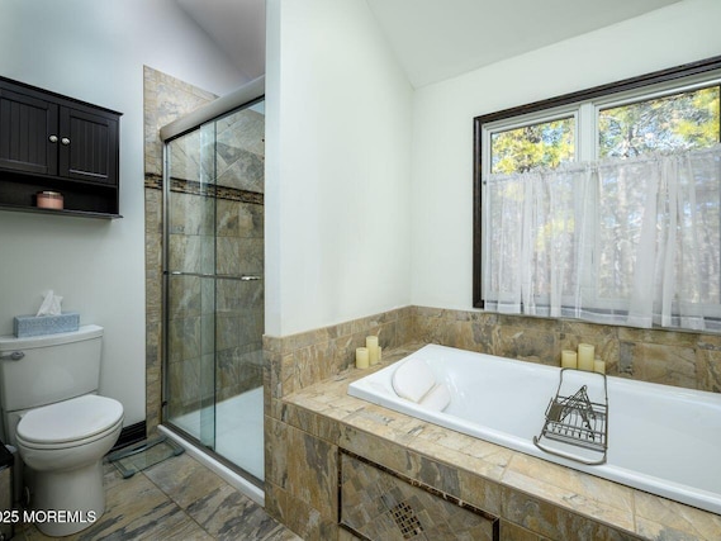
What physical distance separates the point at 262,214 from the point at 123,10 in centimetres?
171

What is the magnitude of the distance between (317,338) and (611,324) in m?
1.58

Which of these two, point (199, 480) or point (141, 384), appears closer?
point (199, 480)

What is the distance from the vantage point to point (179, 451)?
2.20 metres

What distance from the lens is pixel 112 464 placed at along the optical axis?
211cm

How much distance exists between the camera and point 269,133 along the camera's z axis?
1.62 m

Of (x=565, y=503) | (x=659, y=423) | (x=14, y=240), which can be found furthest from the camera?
(x=14, y=240)

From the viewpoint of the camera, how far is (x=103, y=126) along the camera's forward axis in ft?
6.84

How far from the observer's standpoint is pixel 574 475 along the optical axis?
1010mm

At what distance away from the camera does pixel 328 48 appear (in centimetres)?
180

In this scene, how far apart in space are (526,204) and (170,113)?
253 cm

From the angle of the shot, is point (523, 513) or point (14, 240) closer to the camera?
point (523, 513)

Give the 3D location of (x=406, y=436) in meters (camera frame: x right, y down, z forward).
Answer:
(0.17, 0.61, 1.25)

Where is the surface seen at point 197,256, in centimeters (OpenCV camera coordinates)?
(-111, -10, 238)

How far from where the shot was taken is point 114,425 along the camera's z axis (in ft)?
5.52

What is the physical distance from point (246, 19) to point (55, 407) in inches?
107

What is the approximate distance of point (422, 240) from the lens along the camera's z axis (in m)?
2.49

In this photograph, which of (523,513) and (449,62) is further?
(449,62)

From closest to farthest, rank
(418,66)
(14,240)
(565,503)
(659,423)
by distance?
1. (565,503)
2. (659,423)
3. (14,240)
4. (418,66)

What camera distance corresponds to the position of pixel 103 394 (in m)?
2.25

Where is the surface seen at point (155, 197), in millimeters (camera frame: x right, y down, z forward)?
(-1417, -511, 2437)

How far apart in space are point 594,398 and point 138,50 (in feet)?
11.3

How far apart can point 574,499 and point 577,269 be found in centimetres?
127
